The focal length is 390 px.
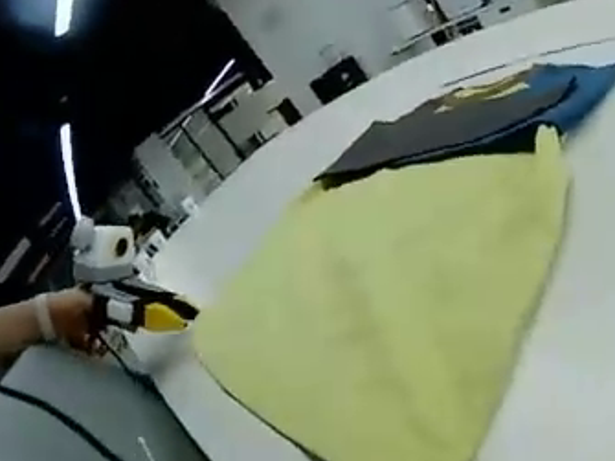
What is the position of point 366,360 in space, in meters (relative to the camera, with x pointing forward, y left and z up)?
(0.173, -0.026, -0.061)

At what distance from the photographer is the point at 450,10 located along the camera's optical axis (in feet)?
7.059

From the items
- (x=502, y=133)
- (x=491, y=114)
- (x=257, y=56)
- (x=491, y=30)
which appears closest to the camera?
(x=502, y=133)

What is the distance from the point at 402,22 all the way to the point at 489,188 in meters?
2.692

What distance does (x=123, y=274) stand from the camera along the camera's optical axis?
0.440 metres

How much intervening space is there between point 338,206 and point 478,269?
219 mm

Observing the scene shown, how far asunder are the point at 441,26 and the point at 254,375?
263.8cm

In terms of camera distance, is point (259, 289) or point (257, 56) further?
point (257, 56)

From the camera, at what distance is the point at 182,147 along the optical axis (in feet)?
19.634

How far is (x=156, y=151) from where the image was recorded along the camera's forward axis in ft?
19.103

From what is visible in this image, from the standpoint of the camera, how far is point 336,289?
0.248 metres

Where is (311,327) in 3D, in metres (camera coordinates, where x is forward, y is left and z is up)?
(0.232, -0.001, -0.059)

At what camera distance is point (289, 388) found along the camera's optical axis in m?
0.199

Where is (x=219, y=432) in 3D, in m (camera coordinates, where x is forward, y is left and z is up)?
(0.214, 0.062, -0.120)

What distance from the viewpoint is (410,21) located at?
238.5 cm

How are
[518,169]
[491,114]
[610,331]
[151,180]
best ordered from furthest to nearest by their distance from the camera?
1. [151,180]
2. [491,114]
3. [518,169]
4. [610,331]

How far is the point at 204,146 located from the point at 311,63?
3.520 meters

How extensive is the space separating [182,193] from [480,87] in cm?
601.0

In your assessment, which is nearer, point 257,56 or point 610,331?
point 610,331

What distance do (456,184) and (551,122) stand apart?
0.080 metres

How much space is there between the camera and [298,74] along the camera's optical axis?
10.616 feet

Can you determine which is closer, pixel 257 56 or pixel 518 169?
pixel 518 169

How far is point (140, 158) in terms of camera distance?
5716 millimetres
